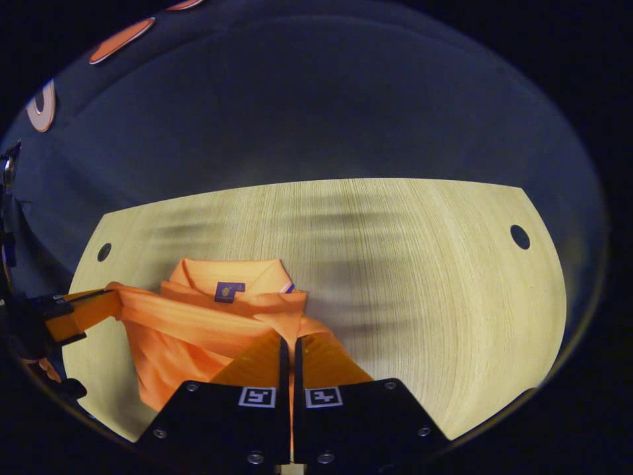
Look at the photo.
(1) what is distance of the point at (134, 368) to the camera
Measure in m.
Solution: Around 0.159 metres.
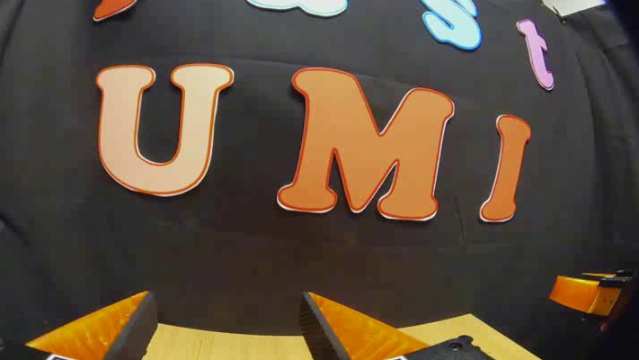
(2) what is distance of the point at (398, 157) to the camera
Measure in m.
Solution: Around 0.583 metres.
